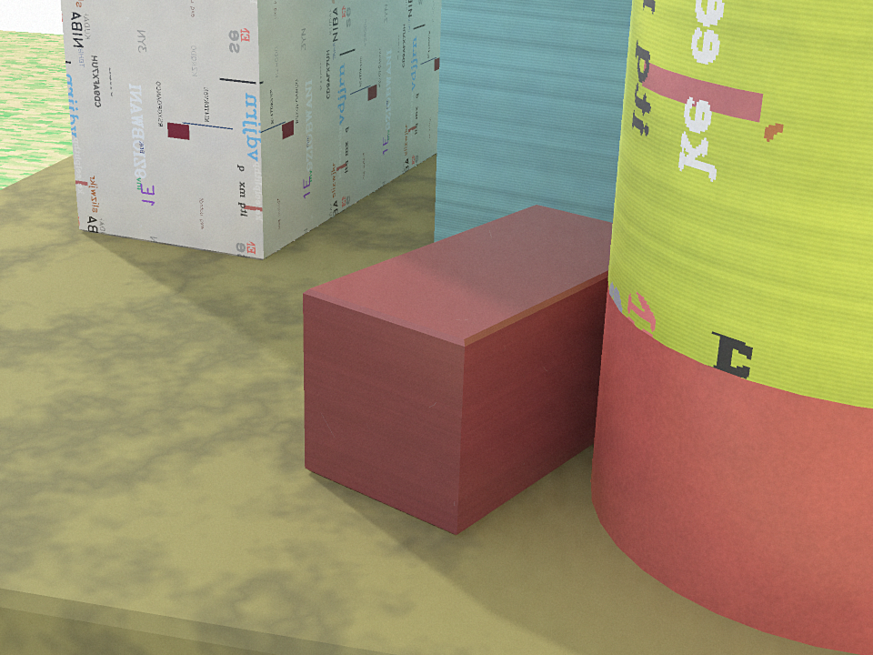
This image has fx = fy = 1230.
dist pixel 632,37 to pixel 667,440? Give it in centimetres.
about 6.3 cm
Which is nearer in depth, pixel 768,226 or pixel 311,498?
pixel 768,226
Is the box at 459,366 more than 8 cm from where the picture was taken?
yes
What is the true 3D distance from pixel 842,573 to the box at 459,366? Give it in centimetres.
about 6.6 cm
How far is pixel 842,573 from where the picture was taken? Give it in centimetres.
about 18.0 cm
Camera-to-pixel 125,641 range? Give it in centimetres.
about 18.8 cm
